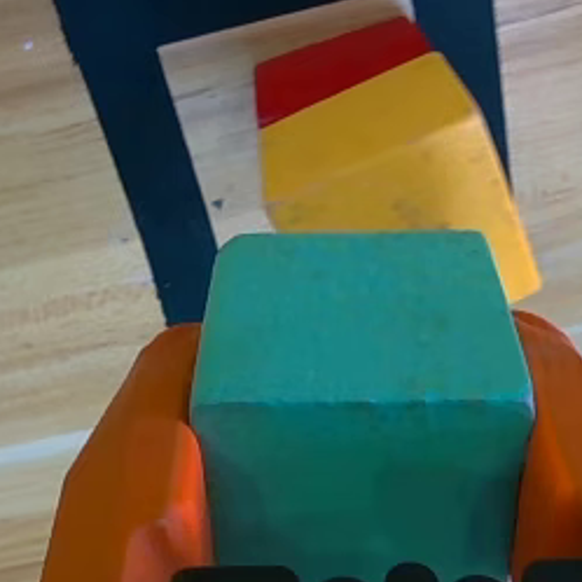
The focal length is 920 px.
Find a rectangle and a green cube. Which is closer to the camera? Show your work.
Rectangle: pixel (125, 89), depth ≈ 22.8 cm
Green cube: pixel (358, 396), depth ≈ 11.2 cm
Depths: 11.2 < 22.8
Closer: green cube
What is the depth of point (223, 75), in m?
0.23
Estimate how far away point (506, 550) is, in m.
0.12
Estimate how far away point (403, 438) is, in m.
0.11
